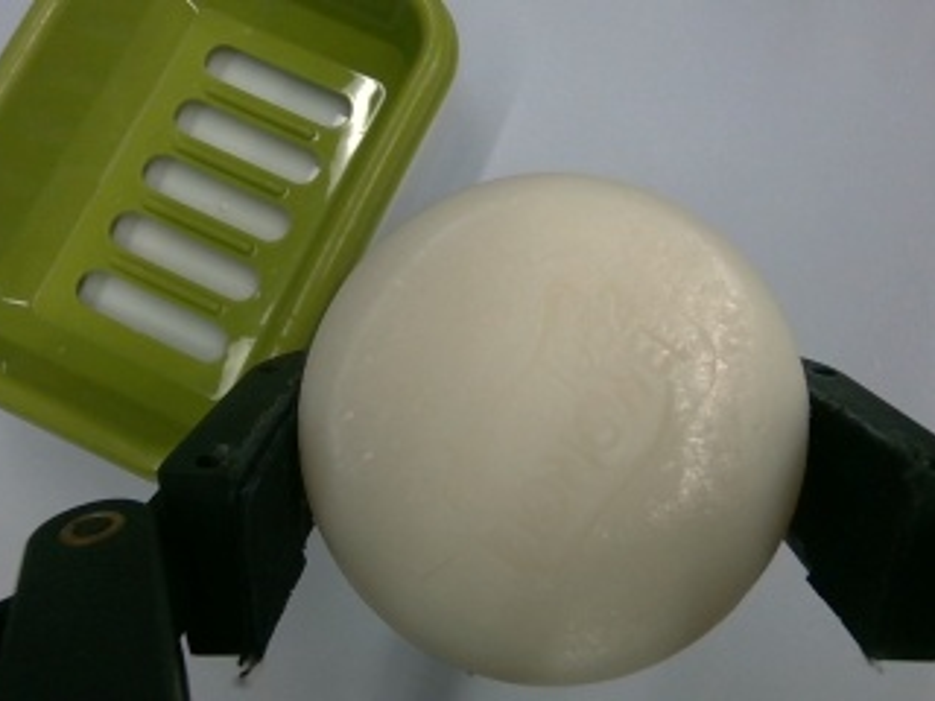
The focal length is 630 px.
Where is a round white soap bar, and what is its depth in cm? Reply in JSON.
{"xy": [556, 404], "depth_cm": 7.2}
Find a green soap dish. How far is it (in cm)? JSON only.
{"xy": [138, 220], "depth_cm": 16.8}
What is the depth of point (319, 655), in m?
0.161
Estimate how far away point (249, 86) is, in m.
0.172
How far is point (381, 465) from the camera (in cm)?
7.3
